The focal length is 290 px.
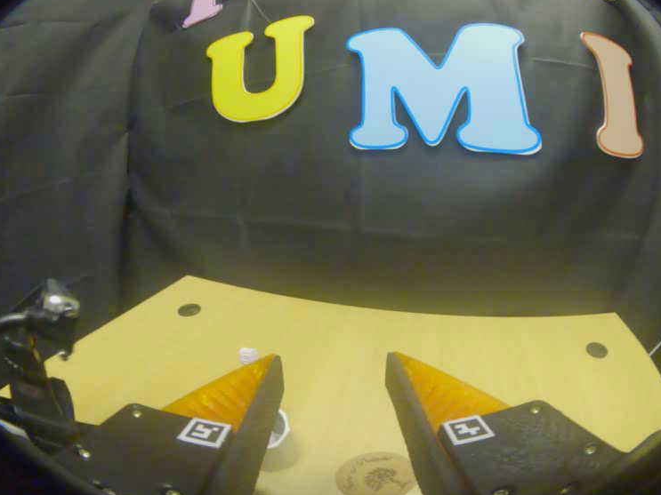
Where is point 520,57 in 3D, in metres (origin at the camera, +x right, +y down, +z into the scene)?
(0.362, -0.405, 0.336)

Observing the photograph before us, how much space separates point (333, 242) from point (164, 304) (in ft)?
1.546

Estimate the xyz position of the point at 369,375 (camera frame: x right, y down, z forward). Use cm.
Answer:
(6.2, 23.7, 42.2)

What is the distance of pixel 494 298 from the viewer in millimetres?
528

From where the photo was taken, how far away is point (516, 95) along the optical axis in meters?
0.367

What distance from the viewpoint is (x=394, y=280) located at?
614mm

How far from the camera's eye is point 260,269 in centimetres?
77.5

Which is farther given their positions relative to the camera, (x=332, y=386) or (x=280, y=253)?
(x=280, y=253)

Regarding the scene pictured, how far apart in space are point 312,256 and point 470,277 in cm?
36.4

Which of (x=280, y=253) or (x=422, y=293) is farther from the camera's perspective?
(x=280, y=253)

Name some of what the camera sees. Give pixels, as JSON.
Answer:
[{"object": "coaster", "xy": [374, 475]}]

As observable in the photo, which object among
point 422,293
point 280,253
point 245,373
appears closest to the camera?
point 245,373

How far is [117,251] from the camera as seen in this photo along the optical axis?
871 mm

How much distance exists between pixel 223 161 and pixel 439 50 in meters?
0.617

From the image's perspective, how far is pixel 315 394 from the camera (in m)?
0.384

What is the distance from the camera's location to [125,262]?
35.61 inches

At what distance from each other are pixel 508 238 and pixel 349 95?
46.7 centimetres

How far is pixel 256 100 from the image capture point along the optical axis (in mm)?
625
